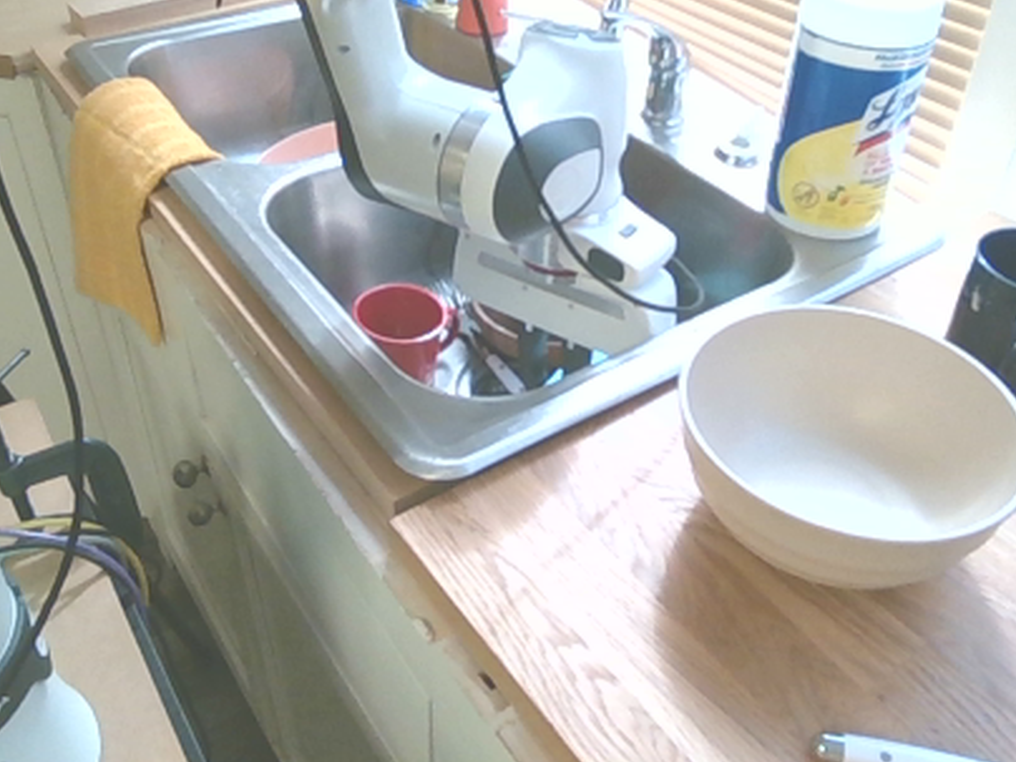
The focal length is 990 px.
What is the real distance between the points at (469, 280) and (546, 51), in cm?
24.5
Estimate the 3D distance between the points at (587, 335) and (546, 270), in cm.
6.5
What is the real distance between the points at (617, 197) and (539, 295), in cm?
11.1
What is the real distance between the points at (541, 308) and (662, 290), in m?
0.108
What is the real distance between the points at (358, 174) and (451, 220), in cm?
8.0
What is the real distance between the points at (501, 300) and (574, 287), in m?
0.078
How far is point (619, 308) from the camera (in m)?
0.765
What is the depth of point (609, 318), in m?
0.772
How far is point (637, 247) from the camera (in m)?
0.735
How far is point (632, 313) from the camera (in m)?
0.753
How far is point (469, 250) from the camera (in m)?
0.838
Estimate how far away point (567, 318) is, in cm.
80.1
